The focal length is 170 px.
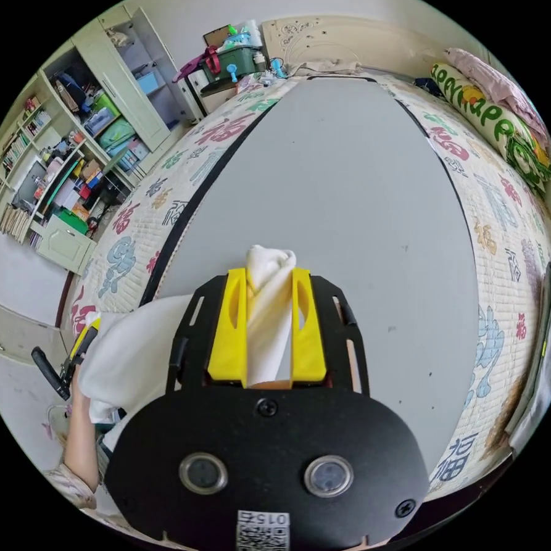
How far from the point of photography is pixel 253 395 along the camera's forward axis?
48 mm

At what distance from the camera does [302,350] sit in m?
0.07

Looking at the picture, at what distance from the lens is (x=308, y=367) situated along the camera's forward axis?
0.06m

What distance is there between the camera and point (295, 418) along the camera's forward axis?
0.138ft

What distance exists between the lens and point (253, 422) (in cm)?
4.1
